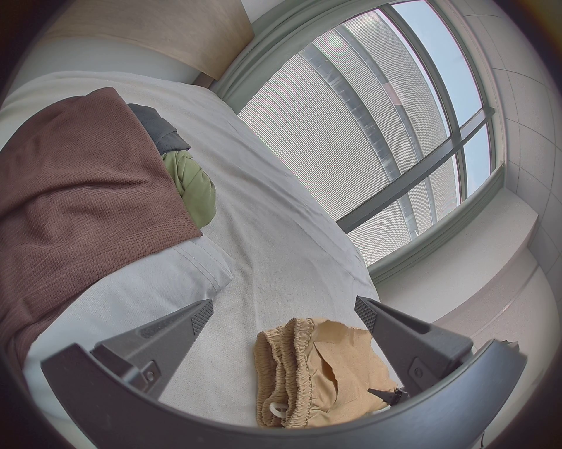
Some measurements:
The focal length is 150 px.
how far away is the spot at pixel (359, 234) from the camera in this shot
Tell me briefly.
Looks like 145.6 centimetres.
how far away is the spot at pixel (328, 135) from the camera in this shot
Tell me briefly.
Looks like 103.6 centimetres.
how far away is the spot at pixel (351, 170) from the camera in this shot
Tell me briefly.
Looks like 119.8 centimetres.
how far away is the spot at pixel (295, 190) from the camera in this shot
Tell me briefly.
Looks like 78.2 centimetres.
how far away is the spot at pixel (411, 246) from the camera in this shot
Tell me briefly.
Looks like 140.2 centimetres.
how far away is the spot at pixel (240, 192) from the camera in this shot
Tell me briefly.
Looks like 34.8 centimetres.
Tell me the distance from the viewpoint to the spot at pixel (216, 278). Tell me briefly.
About 15.8 centimetres from the camera.
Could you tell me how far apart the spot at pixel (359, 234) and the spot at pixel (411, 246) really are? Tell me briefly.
Close to 71.9 centimetres.
